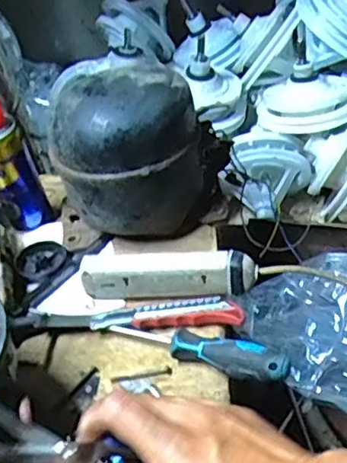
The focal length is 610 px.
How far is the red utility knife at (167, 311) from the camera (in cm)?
61.0
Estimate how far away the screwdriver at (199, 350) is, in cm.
56.8
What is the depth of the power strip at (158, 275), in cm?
62.2
